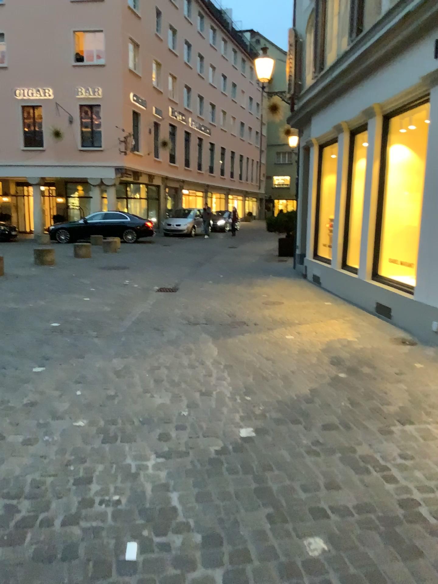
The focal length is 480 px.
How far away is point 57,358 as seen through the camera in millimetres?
4320

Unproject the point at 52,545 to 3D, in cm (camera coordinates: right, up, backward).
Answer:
(-65, -103, -191)

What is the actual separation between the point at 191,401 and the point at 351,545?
5.38ft

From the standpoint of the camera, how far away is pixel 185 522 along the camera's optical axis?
81.1 inches

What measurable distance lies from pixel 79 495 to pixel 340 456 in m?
1.35

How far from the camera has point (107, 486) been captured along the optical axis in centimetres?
233

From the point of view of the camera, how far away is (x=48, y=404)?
10.9 feet

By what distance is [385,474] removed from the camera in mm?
2428

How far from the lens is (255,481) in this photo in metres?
2.37

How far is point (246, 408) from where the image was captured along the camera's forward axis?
10.7ft

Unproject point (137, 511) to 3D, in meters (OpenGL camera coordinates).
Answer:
(-0.36, -1.00, -2.14)

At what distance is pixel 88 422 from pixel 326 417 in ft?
4.96

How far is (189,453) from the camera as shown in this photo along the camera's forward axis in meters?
2.64

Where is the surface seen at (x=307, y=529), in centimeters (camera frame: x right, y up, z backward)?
(38, -102, -201)

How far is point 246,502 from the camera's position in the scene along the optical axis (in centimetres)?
221
